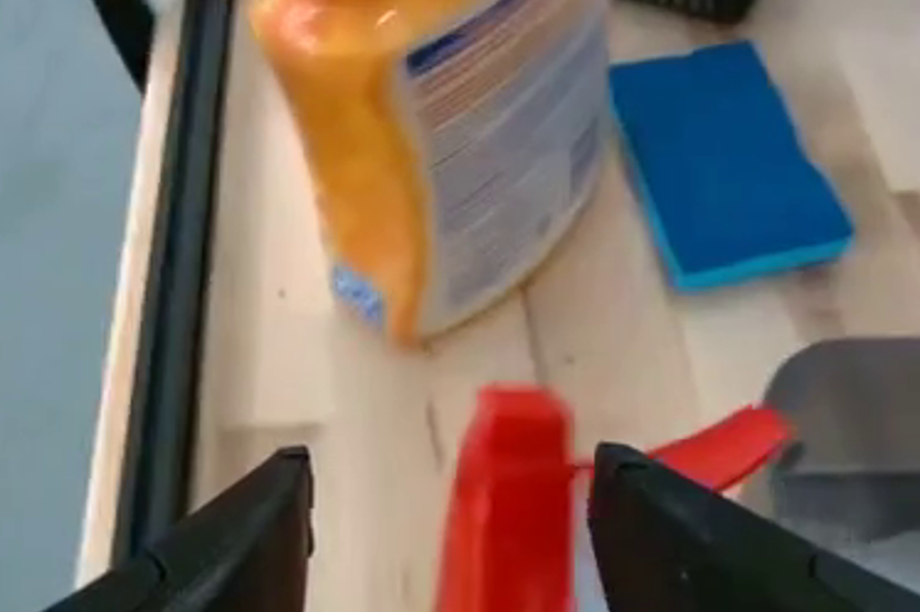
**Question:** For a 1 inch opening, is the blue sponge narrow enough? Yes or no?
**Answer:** no

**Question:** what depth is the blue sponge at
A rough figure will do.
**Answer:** 12 inches

